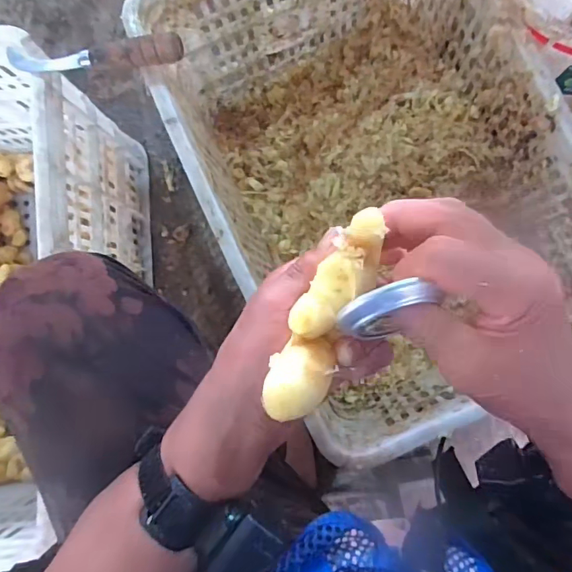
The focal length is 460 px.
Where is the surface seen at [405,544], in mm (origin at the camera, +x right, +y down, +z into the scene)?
(100, 212, 371)

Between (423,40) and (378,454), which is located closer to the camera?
(378,454)

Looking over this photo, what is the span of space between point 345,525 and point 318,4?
581 millimetres

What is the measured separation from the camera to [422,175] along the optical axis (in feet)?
1.92

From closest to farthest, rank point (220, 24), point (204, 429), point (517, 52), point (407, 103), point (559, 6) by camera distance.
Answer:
point (204, 429), point (559, 6), point (517, 52), point (220, 24), point (407, 103)

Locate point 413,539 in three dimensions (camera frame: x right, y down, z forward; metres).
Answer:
(0.108, 0.211, 0.376)

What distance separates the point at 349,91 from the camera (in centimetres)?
63.6

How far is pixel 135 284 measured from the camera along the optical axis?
375 mm

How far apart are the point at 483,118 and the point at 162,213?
0.49 meters

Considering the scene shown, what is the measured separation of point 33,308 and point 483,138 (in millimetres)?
526

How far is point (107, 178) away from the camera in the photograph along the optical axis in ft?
2.01

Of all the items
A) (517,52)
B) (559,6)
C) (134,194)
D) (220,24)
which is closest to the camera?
(559,6)

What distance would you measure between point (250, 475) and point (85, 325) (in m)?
0.15

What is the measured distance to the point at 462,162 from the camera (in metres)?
0.57

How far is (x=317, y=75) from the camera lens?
0.68m

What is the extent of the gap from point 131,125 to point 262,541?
2.212 ft

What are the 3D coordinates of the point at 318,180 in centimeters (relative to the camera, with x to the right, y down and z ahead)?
(4.8, -15.1, 64.7)

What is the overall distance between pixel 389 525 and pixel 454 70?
527 mm

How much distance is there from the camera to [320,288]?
0.25m

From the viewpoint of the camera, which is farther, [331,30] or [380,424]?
[331,30]

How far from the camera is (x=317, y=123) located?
25.04 inches

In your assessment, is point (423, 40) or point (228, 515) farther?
point (423, 40)

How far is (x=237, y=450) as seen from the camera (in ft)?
0.96
